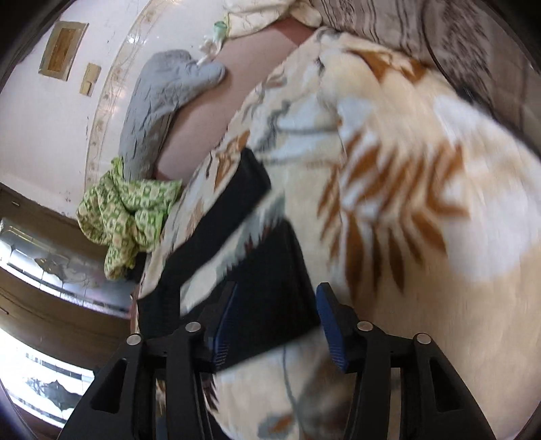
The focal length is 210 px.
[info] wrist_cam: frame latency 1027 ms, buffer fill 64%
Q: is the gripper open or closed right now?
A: the gripper is open.
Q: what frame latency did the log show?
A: 1027 ms
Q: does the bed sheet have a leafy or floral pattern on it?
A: yes, it does
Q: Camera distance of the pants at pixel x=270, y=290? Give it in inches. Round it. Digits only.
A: 7
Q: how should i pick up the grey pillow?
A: pinch a corner and lift gently
